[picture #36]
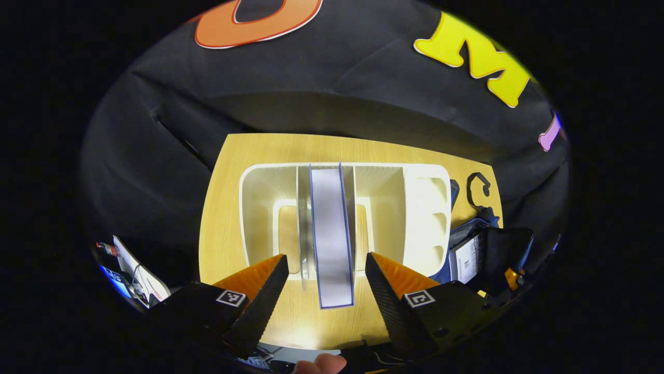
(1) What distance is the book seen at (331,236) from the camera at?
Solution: Roughly 14 cm.
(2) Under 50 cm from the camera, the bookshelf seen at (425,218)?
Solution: yep
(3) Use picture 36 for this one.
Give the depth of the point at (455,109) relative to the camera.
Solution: Close to 26 cm.
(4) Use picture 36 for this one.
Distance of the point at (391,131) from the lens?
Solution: Somewhere near 40 cm.
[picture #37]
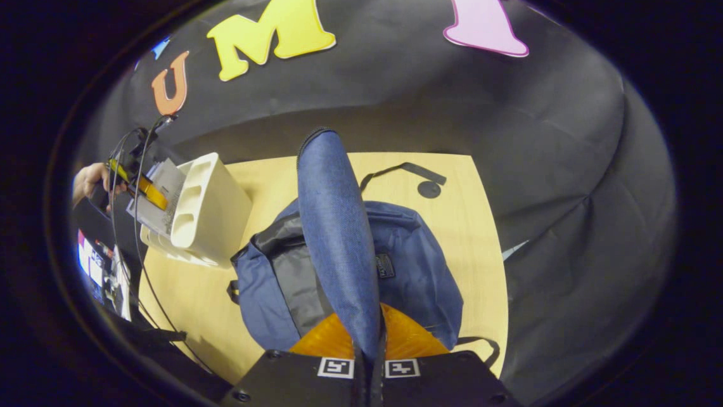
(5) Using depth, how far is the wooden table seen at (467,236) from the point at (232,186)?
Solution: Roughly 55 cm in a straight line.
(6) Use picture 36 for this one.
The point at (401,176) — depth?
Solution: Roughly 24 cm.
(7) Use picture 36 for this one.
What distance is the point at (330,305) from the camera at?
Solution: Looks like 12 cm.
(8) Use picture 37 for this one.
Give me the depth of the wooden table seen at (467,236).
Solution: Roughly 39 cm from the viewpoint.
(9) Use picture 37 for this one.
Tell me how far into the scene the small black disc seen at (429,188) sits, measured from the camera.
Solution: Around 48 cm.
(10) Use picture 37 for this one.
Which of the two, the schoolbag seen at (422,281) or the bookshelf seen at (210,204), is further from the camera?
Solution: The bookshelf, it's more distant.
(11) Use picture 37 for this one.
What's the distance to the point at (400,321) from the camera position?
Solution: That's 10 cm.
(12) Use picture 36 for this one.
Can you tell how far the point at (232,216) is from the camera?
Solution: It's roughly 34 cm from the lens.
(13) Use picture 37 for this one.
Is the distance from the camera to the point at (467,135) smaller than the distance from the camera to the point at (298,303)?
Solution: nope
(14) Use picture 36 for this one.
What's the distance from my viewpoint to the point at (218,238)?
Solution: The depth is 31 cm.
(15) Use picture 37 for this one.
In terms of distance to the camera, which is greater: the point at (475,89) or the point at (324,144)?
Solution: Looks like the point at (475,89).
